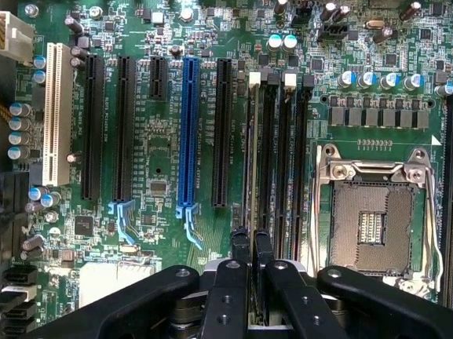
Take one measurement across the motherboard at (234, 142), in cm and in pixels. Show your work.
Physical size ≈ 27.2 cm
Endpoints: (11, 156), (444, 129)
Apparent size = √((444 - 11)² + (156 - 129)²) = 434 px
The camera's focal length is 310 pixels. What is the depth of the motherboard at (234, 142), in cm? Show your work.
Distance = focal length · physical size / apparent size = 310 · 27.2 / 434 = 19.4 cm
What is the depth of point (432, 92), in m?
0.192
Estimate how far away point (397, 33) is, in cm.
19.3
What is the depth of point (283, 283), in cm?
9.4
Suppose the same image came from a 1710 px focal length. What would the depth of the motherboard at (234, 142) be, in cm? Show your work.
Distance = focal length · physical size / apparent size = 1710 · 27.2 / 434 = 107.2 cm
